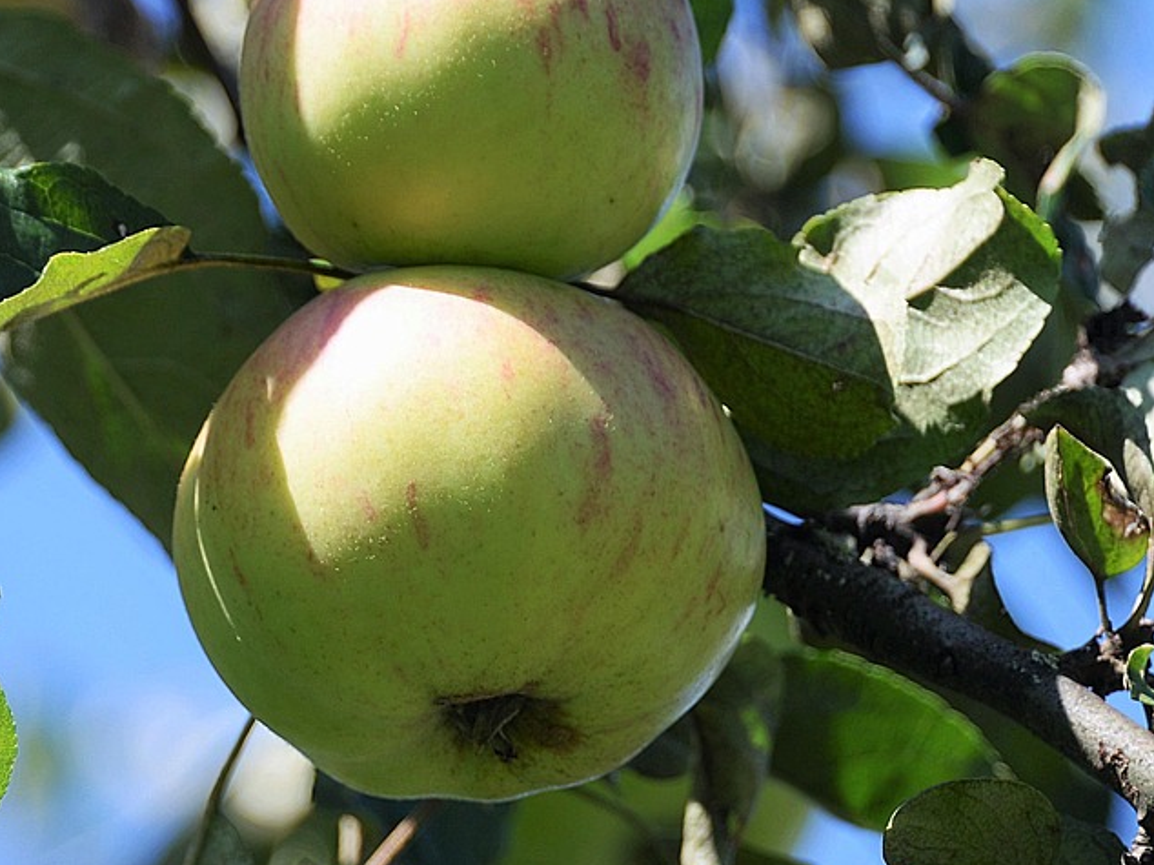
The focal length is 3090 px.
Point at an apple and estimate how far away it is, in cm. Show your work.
Location: (468, 532)
Opposite edges: (175, 523), (763, 547)
Size in the image = √((763 − 175)² + (547 − 523)²) = 588 px
Real size ≈ 7.5 cm
Distance from the camera = focal length × real size ÷ size in the image = 3090 × 7.5 ÷ 588 = 39.4 cm
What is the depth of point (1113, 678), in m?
0.416
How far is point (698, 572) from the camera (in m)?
0.404
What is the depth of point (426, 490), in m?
0.381
